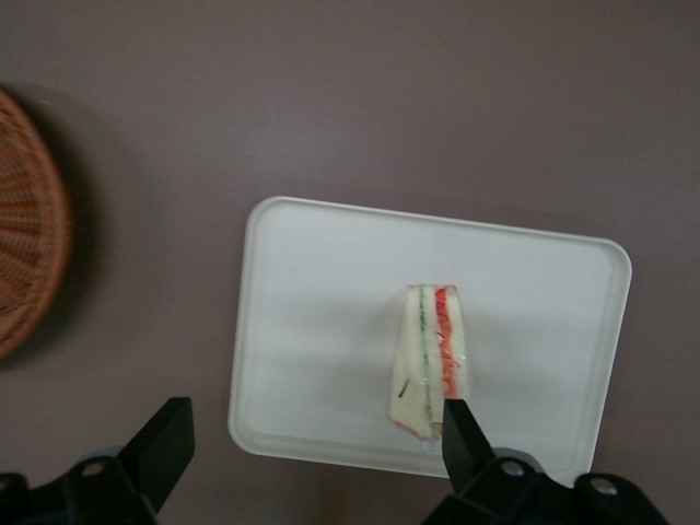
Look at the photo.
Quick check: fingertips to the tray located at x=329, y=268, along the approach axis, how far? 263 millimetres
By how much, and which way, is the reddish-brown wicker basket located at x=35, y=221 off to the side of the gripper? left: 290 millimetres
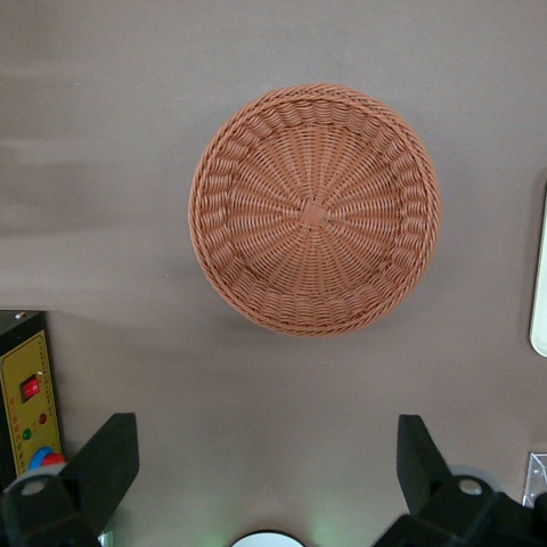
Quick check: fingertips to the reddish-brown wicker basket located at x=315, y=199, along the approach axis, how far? 405 millimetres
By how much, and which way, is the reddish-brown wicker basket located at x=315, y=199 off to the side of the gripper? right: 28 millimetres
